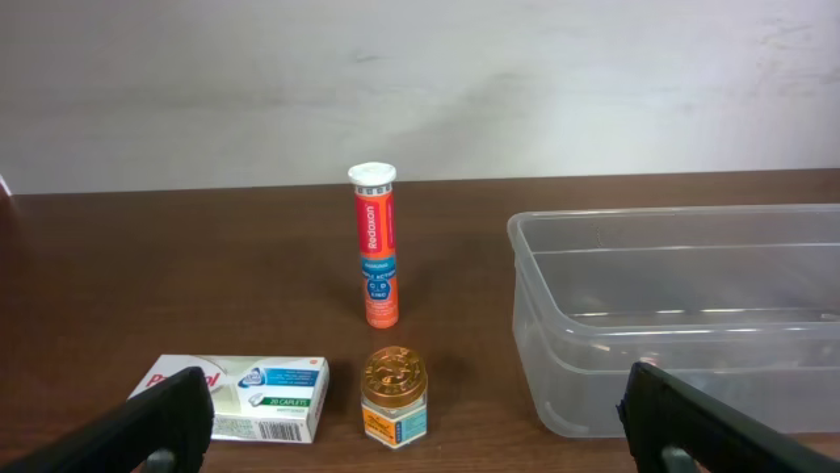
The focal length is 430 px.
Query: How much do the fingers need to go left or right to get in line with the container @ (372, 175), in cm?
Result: 3.3 cm left
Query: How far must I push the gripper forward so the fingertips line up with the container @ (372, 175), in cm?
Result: Approx. 20.8 cm
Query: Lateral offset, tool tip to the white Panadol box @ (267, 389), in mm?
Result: 96 mm left
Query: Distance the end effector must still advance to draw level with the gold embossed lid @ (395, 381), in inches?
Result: Approx. 4.5 in
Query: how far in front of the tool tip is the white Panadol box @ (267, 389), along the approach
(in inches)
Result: Approx. 5.0 in
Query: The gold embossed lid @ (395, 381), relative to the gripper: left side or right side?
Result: Left
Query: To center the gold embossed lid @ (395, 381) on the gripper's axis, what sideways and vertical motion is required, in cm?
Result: 1.4 cm left, then 11.0 cm down
